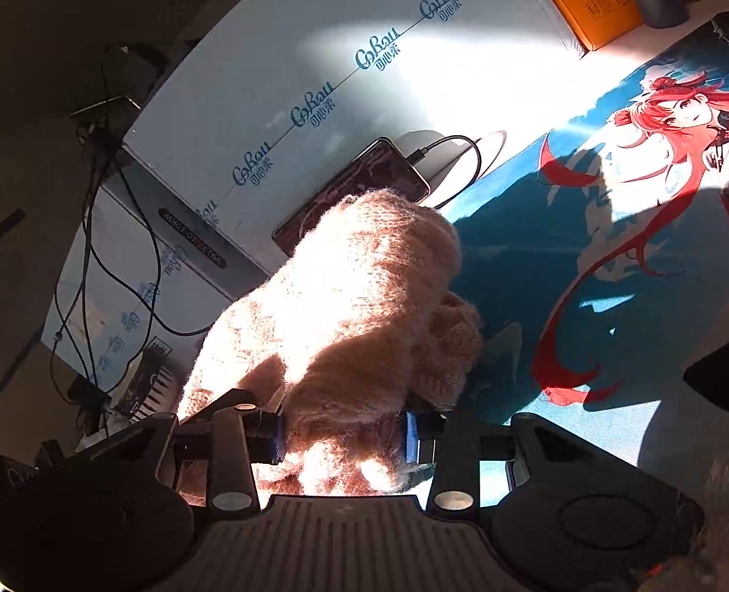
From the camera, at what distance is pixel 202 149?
1.127 feet

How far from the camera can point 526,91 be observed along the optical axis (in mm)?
337

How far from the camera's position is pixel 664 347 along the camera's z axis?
0.363 ft

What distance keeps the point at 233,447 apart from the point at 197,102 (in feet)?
1.192

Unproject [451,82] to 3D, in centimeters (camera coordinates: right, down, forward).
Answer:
(9.0, -21.5, 33.0)

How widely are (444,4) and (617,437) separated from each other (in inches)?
15.18

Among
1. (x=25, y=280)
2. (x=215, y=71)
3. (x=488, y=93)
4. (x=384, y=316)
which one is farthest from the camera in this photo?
(x=25, y=280)

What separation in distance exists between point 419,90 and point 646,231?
266mm

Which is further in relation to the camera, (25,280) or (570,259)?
(25,280)

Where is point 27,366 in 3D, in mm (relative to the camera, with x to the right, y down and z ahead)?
(-1784, 367, 1380)

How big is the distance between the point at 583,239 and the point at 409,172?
0.685 feet

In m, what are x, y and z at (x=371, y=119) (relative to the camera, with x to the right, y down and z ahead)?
(0.009, -0.174, 0.345)

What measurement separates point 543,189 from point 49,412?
7.223 feet

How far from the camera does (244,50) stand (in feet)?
0.975

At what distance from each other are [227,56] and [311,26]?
87mm

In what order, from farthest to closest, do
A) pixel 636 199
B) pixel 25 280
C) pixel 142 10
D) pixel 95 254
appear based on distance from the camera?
pixel 142 10 > pixel 25 280 > pixel 95 254 > pixel 636 199

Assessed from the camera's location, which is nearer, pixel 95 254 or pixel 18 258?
pixel 95 254

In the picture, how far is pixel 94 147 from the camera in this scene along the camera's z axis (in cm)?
41.3

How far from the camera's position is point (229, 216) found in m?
0.383

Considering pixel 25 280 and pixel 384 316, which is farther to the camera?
pixel 25 280

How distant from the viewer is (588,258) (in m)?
0.168

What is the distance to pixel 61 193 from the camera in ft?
6.614

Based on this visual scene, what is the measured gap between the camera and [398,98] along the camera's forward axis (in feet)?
1.101
